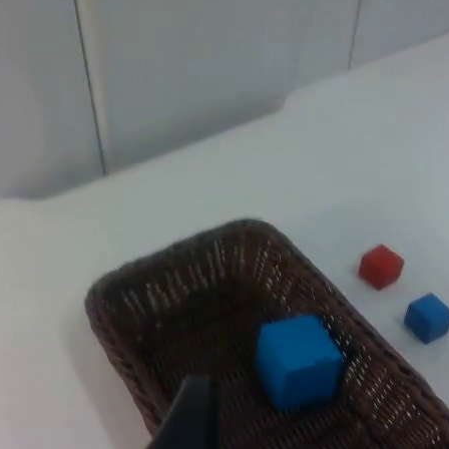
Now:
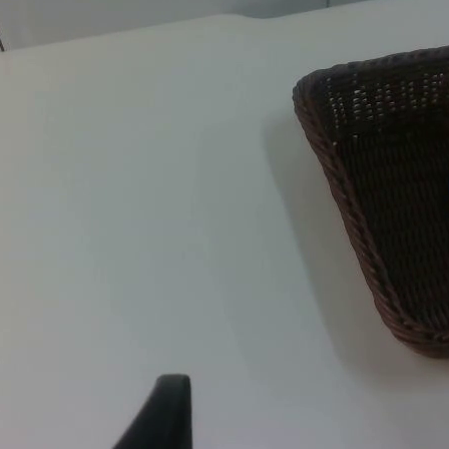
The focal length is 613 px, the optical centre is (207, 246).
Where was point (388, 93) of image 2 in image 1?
[179, 279]
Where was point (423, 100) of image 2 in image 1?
[212, 277]
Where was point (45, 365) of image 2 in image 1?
out of view
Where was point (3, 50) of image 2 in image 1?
out of view
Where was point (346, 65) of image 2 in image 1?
[133, 264]
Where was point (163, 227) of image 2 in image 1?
out of view
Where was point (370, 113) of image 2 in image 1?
[167, 301]
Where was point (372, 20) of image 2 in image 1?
[150, 186]
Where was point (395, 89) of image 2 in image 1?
[184, 275]
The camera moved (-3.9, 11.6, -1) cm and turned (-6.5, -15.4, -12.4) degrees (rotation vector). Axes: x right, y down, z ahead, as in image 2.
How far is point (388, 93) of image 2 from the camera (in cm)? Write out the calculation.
In image 1: (179, 279)
Lens distortion: small
Corrected for the turn = (179, 279) rotated by (6.5, 15.4, 12.4) degrees = (346, 221)
Shift in y = 221 - 93 = 128 px
Pixels from centre = 221 - 246 = -25 px
Depth = (focal length × move down - pixels from centre × move ahead) / shift = (613 × 11.6 - (-25) × (-1)) / 128 = (7110.8 - 25) / 128 = 7085.8 / 128 = 55.4 cm
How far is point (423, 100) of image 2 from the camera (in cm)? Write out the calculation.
In image 1: (212, 277)
Lens distortion: small
Corrected for the turn = (212, 277) rotated by (6.5, 15.4, 12.4) degrees = (381, 226)
Shift in y = 226 - 100 = 126 px
Pixels from centre = 226 - 246 = -20 px
Depth = (focal length × move down - pixels from centre × move ahead) / shift = (613 × 11.6 - (-20) × (-1)) / 126 = (7110.8 - 20) / 126 = 7090.8 / 126 = 56.3 cm
